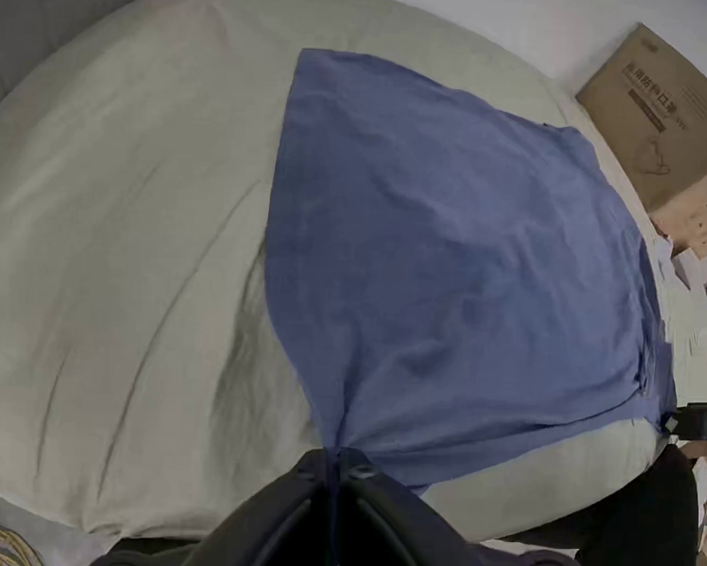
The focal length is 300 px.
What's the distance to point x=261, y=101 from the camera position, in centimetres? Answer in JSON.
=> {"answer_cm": 26.6}
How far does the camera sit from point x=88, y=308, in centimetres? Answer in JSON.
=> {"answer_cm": 14.8}
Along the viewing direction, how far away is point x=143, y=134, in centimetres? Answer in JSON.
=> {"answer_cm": 21.6}
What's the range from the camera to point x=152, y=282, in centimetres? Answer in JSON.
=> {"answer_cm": 16.8}
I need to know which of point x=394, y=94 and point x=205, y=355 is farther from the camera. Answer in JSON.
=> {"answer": "point x=394, y=94"}
